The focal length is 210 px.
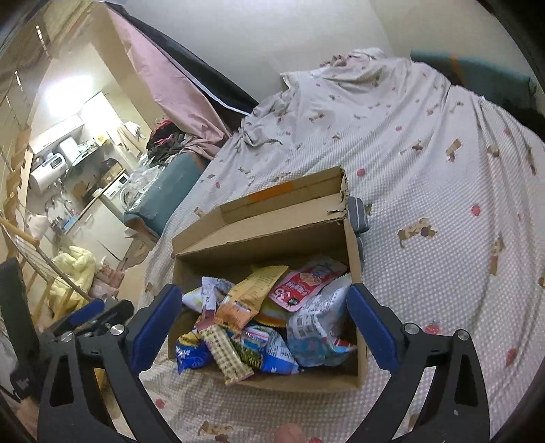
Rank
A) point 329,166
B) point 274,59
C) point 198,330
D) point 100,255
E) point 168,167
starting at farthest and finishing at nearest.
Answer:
point 100,255 → point 274,59 → point 168,167 → point 329,166 → point 198,330

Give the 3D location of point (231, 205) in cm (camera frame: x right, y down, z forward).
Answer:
(-7.5, -4.8, 47.4)

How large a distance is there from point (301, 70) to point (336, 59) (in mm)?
301

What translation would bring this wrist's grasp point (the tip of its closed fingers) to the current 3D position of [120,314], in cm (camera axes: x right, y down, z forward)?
(-13.5, 4.5, 2.1)

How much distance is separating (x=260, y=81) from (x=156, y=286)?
4.742 feet

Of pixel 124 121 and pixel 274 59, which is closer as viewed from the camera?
pixel 274 59

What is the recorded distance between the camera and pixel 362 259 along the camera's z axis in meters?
0.306

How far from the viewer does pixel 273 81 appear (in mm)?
1251

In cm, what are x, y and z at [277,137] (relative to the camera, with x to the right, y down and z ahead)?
(5.8, -37.9, 83.8)

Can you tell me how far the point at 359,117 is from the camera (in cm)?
66.0

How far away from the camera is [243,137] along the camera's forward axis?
103.2 cm

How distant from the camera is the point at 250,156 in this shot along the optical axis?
0.922 metres

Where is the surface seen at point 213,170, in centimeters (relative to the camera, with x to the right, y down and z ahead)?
(-20.3, -22.4, 80.3)

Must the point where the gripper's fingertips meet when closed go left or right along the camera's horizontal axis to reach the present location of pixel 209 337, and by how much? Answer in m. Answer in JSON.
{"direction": "left", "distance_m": 0.070}

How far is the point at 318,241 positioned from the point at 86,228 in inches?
104.28

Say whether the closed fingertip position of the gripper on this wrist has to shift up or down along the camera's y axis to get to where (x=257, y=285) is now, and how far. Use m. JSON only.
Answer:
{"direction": "down", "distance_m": 0.039}

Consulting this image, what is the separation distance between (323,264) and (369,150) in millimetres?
372

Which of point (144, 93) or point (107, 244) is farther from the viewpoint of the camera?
point (107, 244)

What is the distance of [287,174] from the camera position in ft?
1.957

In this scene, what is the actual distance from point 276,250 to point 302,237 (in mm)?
60

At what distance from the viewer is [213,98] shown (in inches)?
43.39

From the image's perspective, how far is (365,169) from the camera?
1.472 feet

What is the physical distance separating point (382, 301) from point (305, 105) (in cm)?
93.0

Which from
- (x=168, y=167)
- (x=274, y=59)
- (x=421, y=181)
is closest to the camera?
(x=421, y=181)

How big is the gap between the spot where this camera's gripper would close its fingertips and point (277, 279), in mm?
133

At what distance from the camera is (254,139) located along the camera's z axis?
0.973m
